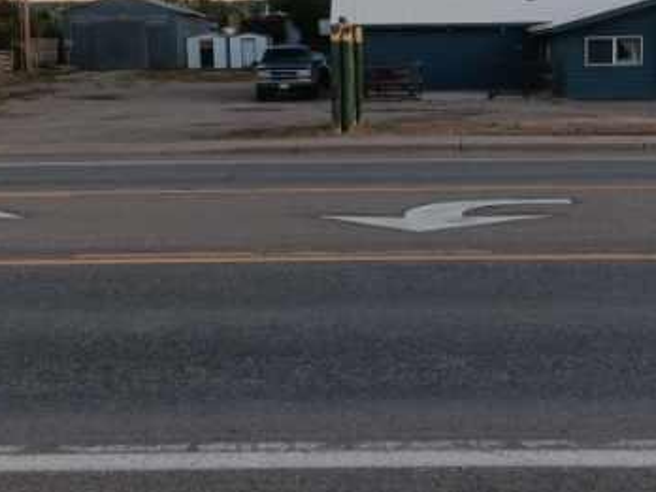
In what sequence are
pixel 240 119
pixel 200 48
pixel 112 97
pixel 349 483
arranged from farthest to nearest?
pixel 200 48, pixel 112 97, pixel 240 119, pixel 349 483

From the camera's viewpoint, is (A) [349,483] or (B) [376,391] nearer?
(A) [349,483]

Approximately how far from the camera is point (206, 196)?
1264cm

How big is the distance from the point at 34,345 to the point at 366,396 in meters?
2.05

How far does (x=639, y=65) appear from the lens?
34.8 metres

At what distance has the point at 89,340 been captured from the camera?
6.54m

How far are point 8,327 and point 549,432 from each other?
3.45 m

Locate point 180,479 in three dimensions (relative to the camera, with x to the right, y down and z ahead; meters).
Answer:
(-0.55, 0.88, 4.50)

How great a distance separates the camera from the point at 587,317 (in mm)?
6701

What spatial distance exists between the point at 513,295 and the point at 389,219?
334 cm

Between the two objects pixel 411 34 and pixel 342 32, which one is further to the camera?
pixel 411 34

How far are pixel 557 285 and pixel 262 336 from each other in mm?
2155

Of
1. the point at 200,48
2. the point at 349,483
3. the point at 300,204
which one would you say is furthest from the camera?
the point at 200,48

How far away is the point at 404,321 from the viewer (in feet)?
22.0

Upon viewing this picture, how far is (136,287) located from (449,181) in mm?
6535

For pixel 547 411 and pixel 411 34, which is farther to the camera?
pixel 411 34

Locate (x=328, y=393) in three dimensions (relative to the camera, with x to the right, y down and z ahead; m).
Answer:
(0.01, 0.69, 5.49)

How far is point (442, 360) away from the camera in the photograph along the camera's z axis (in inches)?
234

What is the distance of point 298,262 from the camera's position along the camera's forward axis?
28.0ft

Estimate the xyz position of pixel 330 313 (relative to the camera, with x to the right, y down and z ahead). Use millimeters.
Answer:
(20, 400, 6940)

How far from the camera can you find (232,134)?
21783mm

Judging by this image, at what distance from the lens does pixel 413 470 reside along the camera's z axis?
4.50 m

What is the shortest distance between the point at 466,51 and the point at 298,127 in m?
19.8
